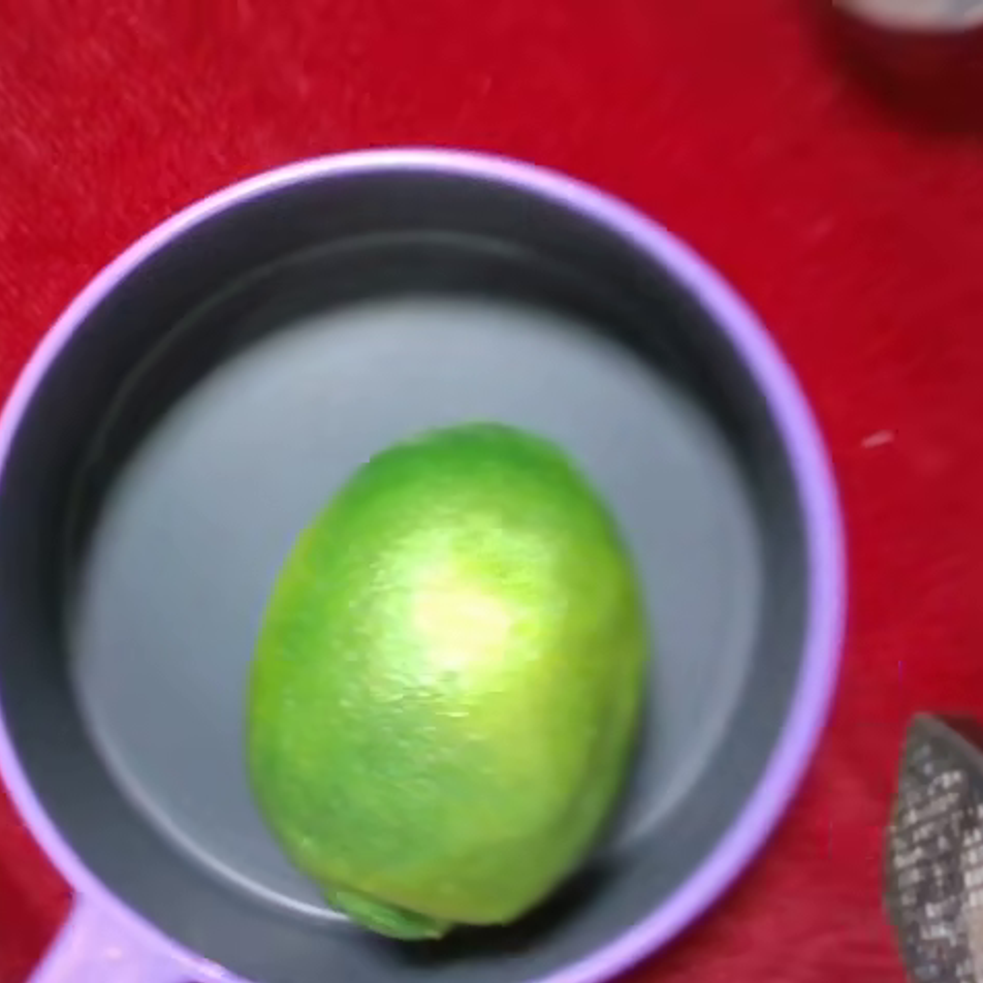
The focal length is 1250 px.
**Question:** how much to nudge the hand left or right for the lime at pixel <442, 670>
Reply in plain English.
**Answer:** 1.0 cm right to line up with the lime at pixel <442, 670>.

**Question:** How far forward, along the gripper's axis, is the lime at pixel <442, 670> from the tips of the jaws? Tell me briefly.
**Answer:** Close to 6.2 cm.

